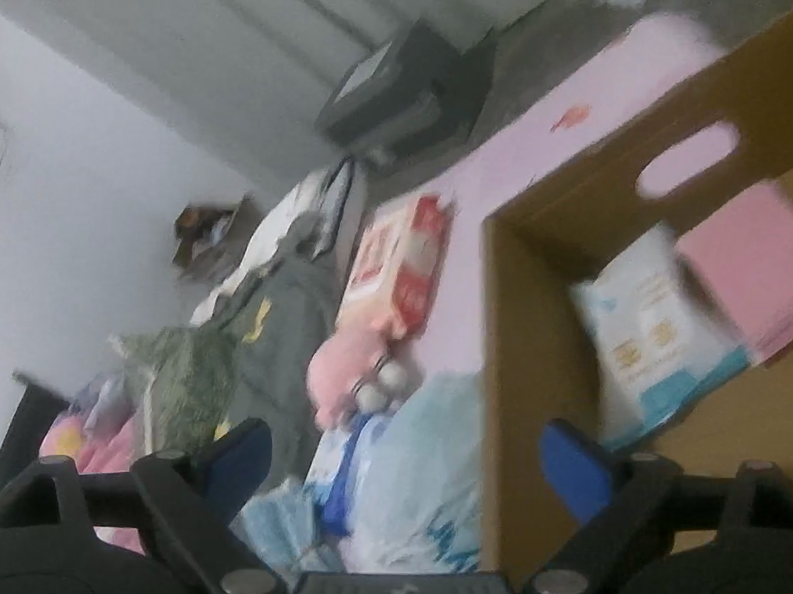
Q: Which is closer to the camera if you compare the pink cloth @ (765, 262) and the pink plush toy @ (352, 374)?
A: Between the pink cloth @ (765, 262) and the pink plush toy @ (352, 374), the one closer to the camera is the pink cloth.
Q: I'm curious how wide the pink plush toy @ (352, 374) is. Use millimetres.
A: The physical width of the pink plush toy @ (352, 374) comes out to 97 mm.
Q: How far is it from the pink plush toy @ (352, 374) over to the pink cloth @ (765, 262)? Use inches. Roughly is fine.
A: The distance of the pink plush toy @ (352, 374) from the pink cloth @ (765, 262) is about 16 in.
